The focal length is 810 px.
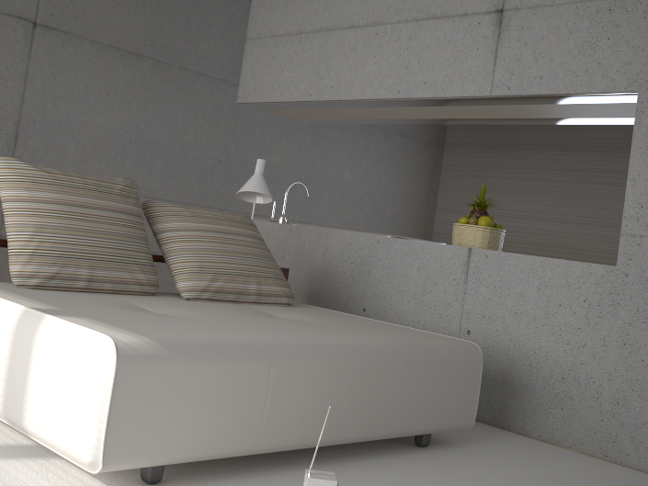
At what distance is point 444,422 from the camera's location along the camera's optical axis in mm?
3948

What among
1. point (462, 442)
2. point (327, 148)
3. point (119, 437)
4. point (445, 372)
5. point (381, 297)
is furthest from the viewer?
point (327, 148)

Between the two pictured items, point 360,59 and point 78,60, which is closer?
point 360,59

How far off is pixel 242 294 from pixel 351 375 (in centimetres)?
123

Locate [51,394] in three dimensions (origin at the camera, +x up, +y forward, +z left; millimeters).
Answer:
(-520, 2843, 939)

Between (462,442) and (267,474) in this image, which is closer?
(267,474)

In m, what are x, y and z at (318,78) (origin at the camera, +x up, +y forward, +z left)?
(1.24, 6.09, 0.04)

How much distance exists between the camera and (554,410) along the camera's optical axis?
4.51m

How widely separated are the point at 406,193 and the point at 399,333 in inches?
232

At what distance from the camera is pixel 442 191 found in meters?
10.3

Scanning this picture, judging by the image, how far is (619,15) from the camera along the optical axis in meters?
4.44

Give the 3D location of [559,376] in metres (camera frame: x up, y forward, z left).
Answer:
(-0.73, 4.51, -1.30)

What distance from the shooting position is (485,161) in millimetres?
9841

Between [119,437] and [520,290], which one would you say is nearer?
[119,437]

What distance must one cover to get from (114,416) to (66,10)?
4.82 meters

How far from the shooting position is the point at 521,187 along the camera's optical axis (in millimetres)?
9458

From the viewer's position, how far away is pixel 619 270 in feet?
14.2

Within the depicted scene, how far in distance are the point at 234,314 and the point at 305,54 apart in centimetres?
295

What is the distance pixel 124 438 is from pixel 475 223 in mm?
3192

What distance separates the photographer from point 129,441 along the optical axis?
270 cm

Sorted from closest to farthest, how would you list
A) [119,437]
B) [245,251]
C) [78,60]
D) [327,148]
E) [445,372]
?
[119,437], [445,372], [245,251], [78,60], [327,148]

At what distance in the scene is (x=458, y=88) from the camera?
5.18 metres

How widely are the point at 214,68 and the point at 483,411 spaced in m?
4.34
